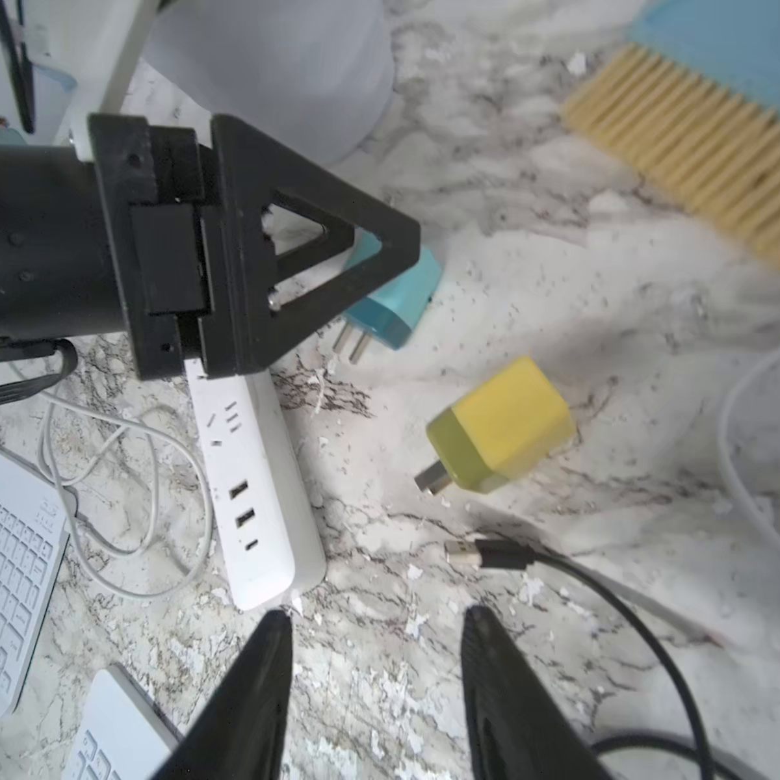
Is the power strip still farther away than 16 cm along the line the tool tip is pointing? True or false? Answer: false
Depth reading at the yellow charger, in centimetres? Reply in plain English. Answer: The camera is separated from the yellow charger by 14.8 cm.
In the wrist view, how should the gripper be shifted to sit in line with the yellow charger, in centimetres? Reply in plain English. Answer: Relative to where the gripper currently aims, the yellow charger lies 4.5 cm right and 1.0 cm up.
